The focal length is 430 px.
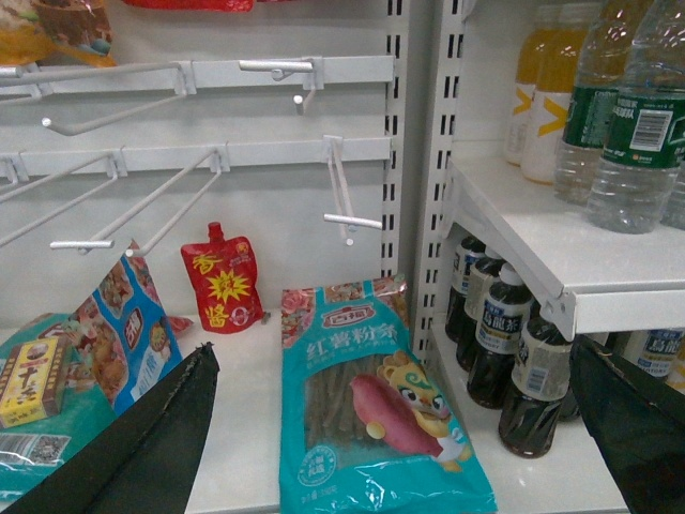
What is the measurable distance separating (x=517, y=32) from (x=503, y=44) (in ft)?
0.067

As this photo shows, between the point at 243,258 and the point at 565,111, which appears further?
the point at 243,258

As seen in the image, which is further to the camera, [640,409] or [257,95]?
[257,95]

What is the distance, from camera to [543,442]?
514 mm

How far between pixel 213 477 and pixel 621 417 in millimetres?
457

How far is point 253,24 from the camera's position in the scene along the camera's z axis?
50.6cm

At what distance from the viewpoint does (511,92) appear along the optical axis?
582mm

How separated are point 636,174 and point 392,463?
34.1cm

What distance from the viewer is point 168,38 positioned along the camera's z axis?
19.74 inches

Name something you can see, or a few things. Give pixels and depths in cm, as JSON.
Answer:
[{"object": "teal noodle bag", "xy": [374, 407], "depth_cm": 46.9}]

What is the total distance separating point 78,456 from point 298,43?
0.547m

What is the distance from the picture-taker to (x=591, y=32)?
39.4 centimetres

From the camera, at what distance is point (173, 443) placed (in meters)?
0.079

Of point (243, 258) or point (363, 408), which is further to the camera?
point (243, 258)

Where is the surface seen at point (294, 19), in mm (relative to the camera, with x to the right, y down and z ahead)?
(-66, -298, 510)

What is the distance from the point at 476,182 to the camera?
0.521 m

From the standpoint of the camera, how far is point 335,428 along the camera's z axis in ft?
1.515

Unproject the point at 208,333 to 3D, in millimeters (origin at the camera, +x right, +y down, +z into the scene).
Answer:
(-220, 99, 666)
